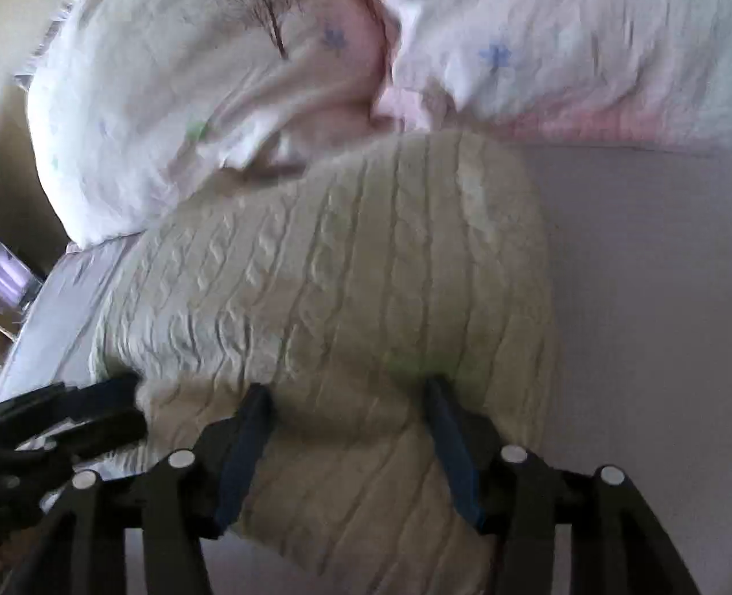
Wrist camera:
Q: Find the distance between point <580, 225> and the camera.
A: 173 mm
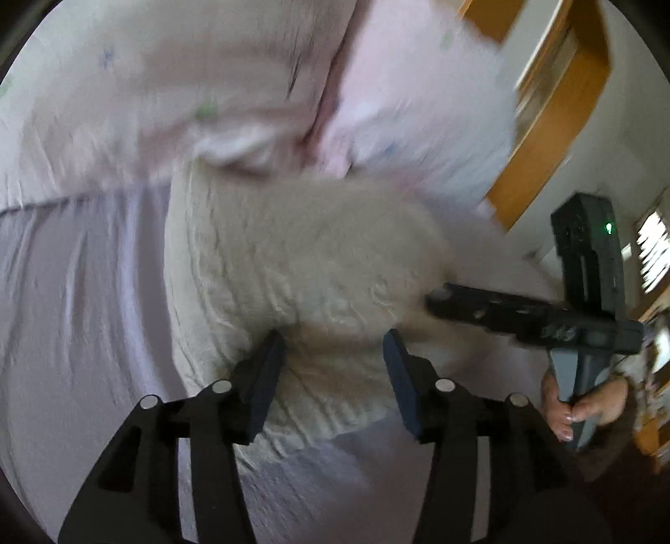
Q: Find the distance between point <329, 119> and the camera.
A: 295 mm
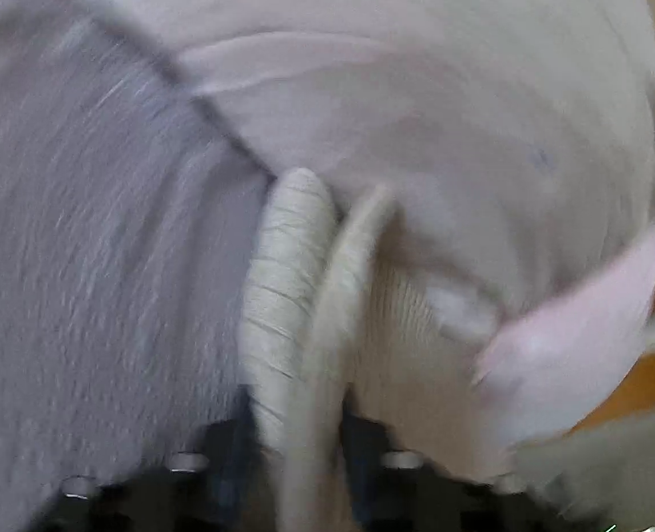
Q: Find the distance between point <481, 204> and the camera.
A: 180 mm
